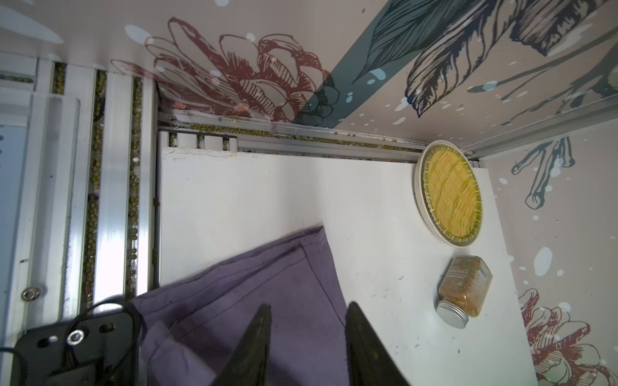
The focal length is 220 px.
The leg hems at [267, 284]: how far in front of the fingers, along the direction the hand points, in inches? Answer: 4.7 in
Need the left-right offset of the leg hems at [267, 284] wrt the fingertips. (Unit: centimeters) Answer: left 4.7 cm
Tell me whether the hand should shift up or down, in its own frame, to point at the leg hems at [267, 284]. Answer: down
